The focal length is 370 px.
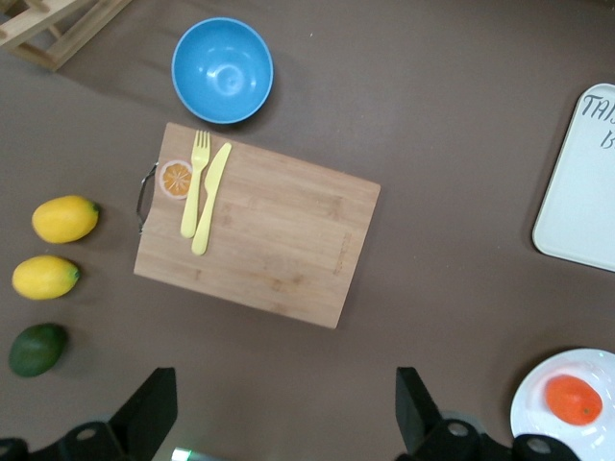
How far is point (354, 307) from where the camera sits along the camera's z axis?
1.978 feet

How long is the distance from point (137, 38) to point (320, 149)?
31.0 cm

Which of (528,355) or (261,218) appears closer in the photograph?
(261,218)

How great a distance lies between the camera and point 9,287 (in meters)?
0.588

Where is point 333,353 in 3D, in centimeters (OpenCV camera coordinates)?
(3.8, 19.7, 61.4)

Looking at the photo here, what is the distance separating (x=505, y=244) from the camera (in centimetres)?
59.2

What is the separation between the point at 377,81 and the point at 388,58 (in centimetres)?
3.7

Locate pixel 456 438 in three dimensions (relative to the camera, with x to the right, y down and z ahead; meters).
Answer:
(0.039, 0.055, 0.099)

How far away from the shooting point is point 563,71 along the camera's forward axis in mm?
554

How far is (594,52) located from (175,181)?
65.3 centimetres

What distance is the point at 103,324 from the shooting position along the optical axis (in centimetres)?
60.0

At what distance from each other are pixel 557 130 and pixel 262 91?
0.450m

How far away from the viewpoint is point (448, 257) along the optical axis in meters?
0.593

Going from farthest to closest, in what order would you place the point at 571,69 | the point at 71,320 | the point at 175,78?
the point at 71,320
the point at 571,69
the point at 175,78

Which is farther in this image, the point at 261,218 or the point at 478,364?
the point at 478,364

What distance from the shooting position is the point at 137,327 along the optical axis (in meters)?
0.602

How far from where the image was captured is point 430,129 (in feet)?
1.850
